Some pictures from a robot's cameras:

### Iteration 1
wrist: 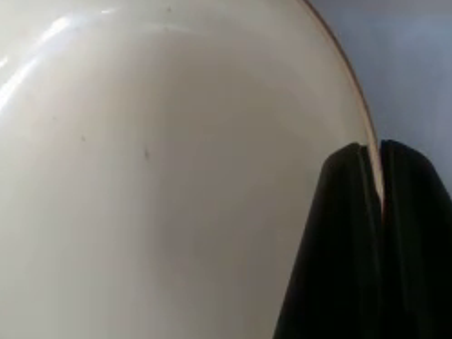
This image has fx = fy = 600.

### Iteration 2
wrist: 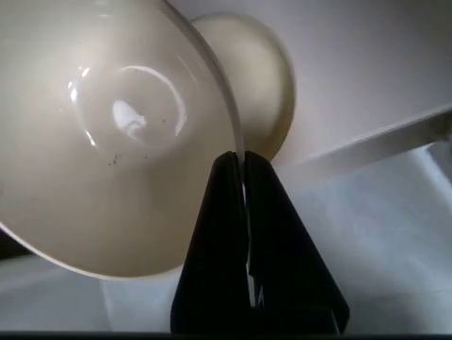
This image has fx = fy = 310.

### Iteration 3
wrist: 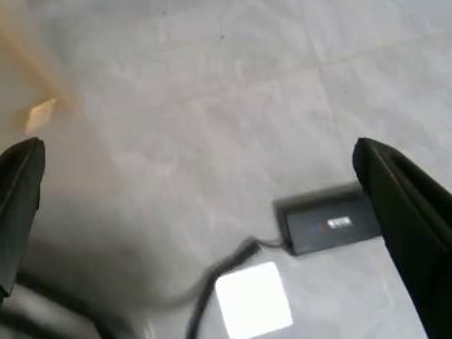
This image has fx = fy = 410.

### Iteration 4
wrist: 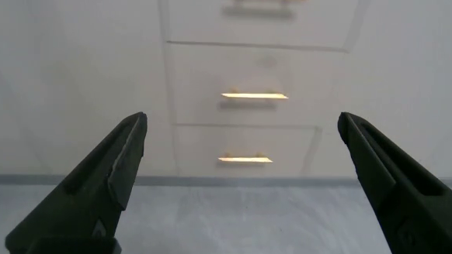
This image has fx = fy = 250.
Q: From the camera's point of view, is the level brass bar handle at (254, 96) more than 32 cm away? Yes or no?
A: yes
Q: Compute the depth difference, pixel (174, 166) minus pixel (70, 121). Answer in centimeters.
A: 14.7
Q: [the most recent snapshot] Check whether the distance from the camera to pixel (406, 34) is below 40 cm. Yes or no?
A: no
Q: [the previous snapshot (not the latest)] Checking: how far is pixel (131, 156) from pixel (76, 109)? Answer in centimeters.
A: 14.8
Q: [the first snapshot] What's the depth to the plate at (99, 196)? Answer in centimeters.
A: 20.2
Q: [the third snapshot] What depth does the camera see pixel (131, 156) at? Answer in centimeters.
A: 82.1
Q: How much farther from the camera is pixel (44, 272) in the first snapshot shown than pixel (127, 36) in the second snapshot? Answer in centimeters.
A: 3.5
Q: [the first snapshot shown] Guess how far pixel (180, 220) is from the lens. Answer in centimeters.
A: 19.4
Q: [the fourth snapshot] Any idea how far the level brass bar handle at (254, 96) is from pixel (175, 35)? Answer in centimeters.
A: 23.7
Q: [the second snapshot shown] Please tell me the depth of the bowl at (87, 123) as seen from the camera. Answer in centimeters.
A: 19.9
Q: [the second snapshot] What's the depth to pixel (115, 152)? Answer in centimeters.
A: 20.3
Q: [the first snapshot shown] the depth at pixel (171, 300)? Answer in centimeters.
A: 19.2
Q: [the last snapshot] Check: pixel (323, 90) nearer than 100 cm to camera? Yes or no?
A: yes
